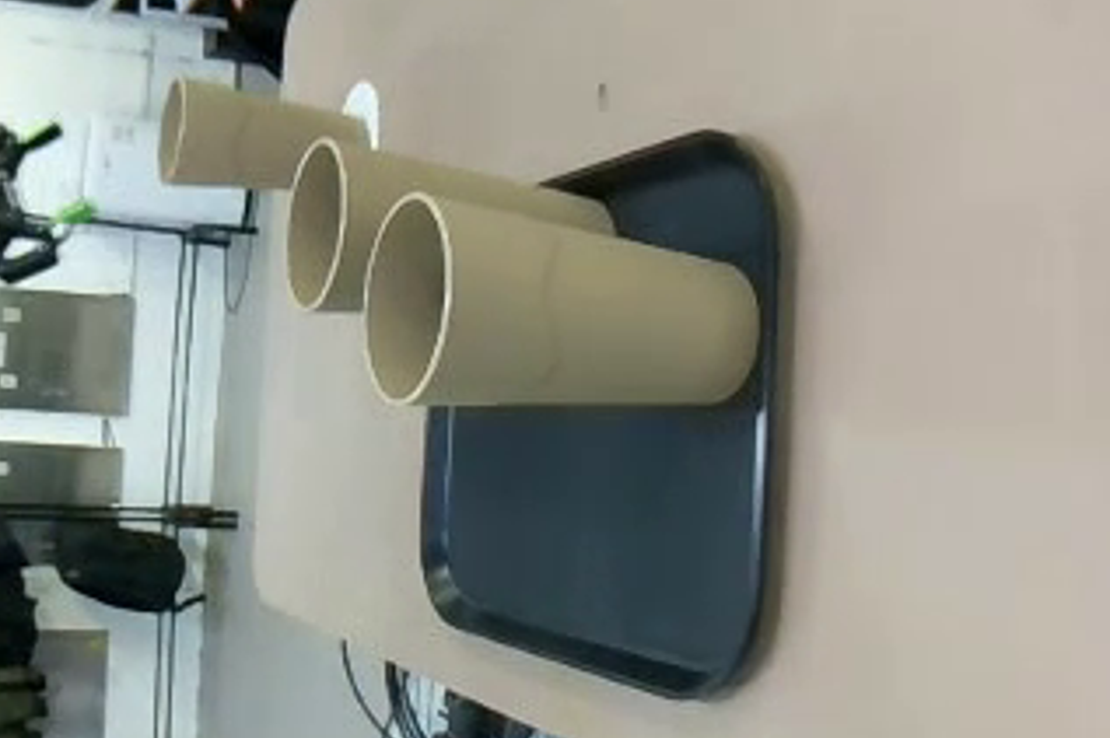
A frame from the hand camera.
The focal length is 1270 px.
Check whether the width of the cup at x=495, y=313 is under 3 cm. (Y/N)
N
